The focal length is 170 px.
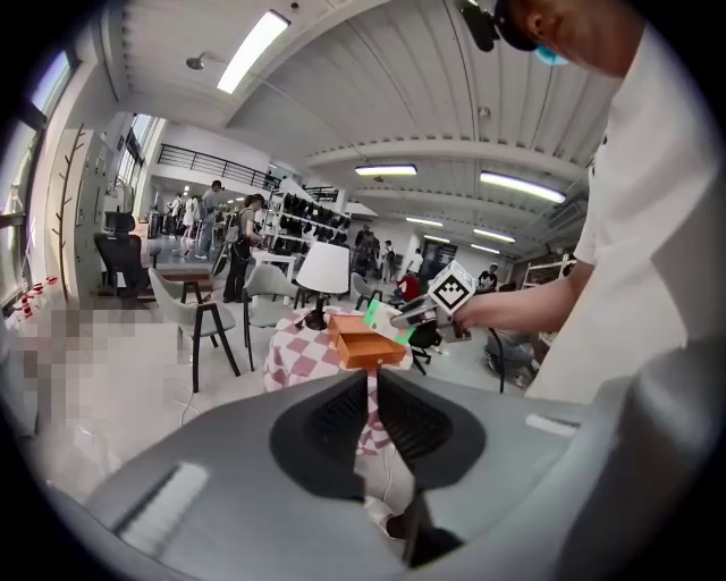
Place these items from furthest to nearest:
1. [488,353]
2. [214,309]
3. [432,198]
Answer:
[432,198]
[488,353]
[214,309]

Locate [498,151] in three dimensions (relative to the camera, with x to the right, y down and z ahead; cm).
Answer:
(165.2, -169.6, 145.0)

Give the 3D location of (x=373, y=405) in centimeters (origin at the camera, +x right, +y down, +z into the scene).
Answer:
(2.7, 38.8, 49.5)

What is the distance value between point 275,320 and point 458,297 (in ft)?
4.12

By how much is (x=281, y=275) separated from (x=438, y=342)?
1.64m

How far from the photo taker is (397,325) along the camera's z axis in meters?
0.39

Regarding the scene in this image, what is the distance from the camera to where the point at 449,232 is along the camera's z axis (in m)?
4.43

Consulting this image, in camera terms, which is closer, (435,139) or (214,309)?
(214,309)

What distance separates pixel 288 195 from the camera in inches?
107.75

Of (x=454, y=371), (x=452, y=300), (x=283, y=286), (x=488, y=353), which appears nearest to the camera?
(x=452, y=300)

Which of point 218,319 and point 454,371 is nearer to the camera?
point 218,319

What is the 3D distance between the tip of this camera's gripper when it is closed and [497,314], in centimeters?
31.2

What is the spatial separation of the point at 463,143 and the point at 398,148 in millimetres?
942

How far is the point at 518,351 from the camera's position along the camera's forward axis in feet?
6.20

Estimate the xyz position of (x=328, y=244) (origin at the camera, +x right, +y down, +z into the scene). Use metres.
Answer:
(-0.143, -0.167, 0.641)

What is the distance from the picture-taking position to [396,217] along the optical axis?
4.55 metres

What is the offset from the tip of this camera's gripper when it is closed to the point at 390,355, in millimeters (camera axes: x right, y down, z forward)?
(82, 191, 474)

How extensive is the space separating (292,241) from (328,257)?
113.58 inches

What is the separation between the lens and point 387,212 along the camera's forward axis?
4.52m

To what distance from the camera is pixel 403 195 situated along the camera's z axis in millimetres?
3895

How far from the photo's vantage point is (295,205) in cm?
292.9

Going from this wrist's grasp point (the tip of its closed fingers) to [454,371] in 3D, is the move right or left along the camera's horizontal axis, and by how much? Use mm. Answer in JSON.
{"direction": "right", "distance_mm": 1060}

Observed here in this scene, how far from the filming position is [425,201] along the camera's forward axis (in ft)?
12.54

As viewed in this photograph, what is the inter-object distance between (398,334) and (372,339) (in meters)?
0.31

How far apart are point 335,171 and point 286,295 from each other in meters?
3.29

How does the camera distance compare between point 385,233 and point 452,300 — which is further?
point 385,233

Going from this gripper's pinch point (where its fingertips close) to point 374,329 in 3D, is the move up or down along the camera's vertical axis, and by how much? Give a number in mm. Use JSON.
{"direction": "down", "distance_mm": 51}
